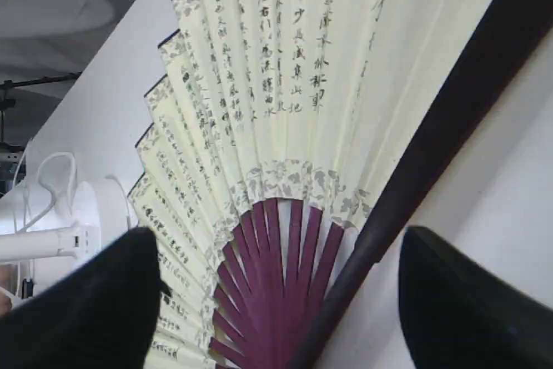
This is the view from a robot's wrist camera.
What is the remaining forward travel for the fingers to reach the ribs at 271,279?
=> approximately 14.0 cm
